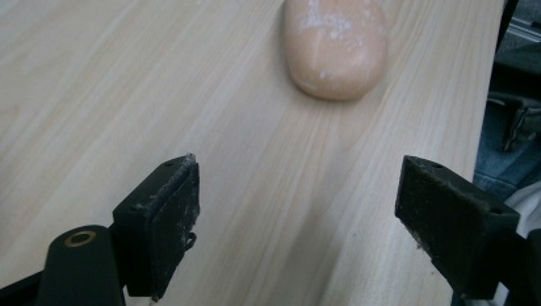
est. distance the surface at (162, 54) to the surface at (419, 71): 6.2 inches.
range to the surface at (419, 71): 6.8 inches.
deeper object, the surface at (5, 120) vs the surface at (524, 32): The surface at (524, 32).
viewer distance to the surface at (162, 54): 6.8 inches.
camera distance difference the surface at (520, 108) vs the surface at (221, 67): 2.7 inches.
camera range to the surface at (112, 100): 6.2 inches.
